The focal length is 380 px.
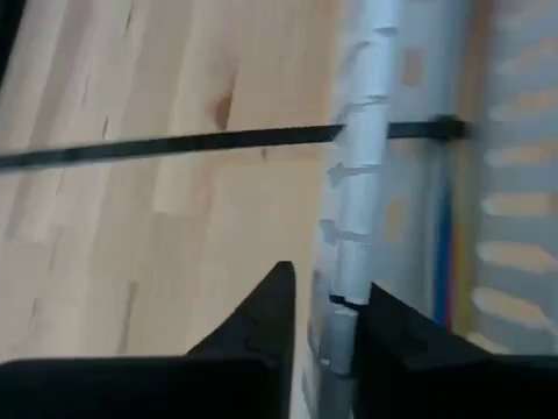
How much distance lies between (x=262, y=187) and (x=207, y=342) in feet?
0.545

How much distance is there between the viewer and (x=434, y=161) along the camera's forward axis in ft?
0.625

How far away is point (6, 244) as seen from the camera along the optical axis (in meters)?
0.294

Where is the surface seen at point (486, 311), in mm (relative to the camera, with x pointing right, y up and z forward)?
(95, -47, 170)

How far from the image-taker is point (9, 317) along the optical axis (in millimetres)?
278

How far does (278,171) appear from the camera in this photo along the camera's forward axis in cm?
22.2

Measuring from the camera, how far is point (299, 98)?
0.743ft

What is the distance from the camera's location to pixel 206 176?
0.239 metres

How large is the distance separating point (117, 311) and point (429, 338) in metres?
0.228

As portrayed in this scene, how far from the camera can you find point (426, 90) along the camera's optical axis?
0.644 feet

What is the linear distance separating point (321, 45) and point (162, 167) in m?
0.128

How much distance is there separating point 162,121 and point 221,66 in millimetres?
55

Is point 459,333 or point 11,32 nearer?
point 459,333

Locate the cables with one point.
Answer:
(444, 250)

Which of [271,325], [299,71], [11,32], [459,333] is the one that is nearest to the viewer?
[271,325]

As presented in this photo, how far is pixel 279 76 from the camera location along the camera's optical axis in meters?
0.234

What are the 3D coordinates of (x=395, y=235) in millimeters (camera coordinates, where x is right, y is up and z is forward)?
(58, -13, 186)

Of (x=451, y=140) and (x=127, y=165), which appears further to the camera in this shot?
(x=127, y=165)
